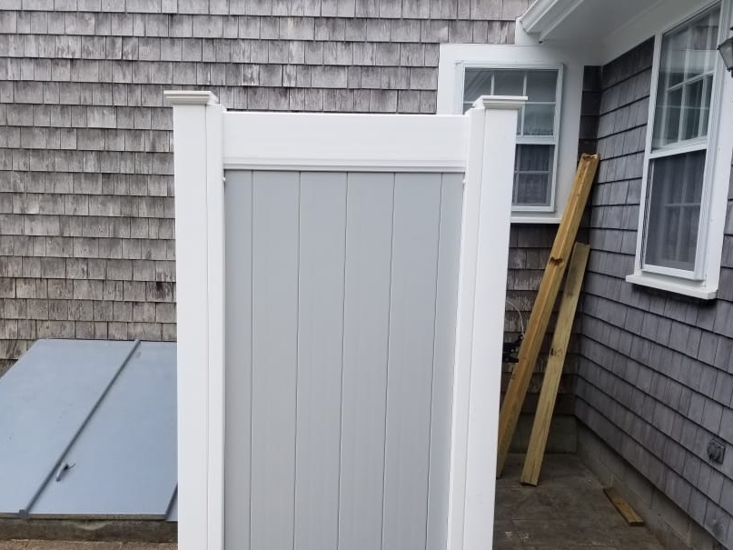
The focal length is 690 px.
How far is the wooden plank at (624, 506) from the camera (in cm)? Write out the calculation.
Endpoints: (604, 487), (639, 526)
True span ≈ 30.0 cm
Apparent span = √((639 - 604)² + (526 - 487)²) = 52 px
Depth = focal length · true span / apparent span = 690 · 30.0 / 52 = 398.1 cm
